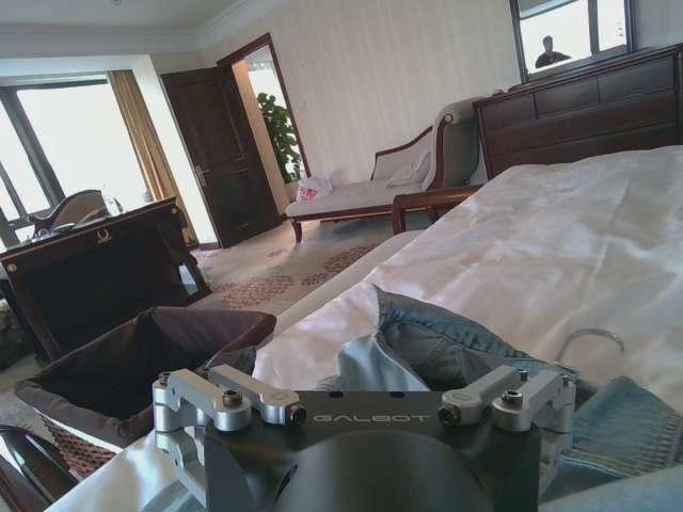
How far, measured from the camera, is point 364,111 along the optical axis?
390.7 centimetres

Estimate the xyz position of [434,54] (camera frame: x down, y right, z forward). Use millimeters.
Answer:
(-1640, 795, 3342)

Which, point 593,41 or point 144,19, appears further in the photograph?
point 144,19

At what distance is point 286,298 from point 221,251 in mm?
2158

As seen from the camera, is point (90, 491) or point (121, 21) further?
point (121, 21)

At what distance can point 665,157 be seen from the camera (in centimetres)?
112.3

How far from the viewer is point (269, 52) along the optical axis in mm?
4568

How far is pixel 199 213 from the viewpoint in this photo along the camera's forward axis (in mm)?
4716

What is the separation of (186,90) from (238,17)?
0.918 m

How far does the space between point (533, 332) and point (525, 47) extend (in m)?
3.068

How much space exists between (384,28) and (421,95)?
63.3 centimetres

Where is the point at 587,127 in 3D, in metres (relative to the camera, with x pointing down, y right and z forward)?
(-0.811, 1.554, 2.559)

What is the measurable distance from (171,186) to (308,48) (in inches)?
84.25

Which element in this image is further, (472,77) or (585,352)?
(472,77)

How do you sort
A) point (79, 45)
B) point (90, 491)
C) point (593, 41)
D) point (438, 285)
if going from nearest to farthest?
point (90, 491) < point (438, 285) < point (593, 41) < point (79, 45)

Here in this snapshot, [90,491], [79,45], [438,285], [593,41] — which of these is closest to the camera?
[90,491]

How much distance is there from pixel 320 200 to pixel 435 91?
1337mm

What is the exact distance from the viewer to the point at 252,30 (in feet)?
13.937

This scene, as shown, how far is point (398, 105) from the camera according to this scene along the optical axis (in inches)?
145.33

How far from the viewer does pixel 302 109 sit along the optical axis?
4.284 metres

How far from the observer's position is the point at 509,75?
121.22 inches

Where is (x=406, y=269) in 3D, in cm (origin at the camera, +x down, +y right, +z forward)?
(2.2, 14.3, 85.8)

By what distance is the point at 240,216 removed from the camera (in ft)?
16.090
